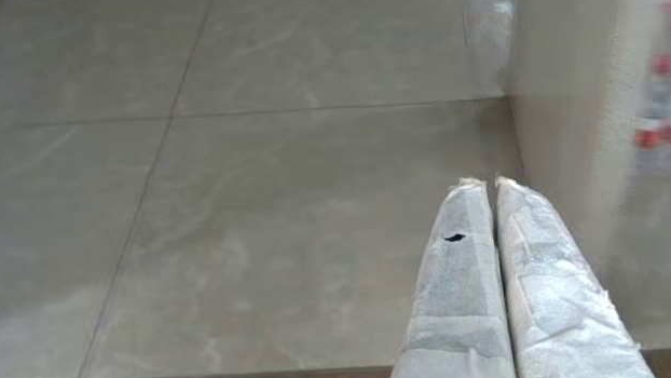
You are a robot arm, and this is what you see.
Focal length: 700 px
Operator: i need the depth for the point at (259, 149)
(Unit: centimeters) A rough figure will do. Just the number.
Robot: 136
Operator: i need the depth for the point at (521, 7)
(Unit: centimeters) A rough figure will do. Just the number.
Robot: 118
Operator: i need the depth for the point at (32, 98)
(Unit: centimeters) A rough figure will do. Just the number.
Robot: 157
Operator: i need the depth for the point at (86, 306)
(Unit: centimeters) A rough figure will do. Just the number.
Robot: 112
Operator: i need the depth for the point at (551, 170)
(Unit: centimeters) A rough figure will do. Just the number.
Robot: 97
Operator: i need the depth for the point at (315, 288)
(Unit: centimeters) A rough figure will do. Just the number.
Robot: 109
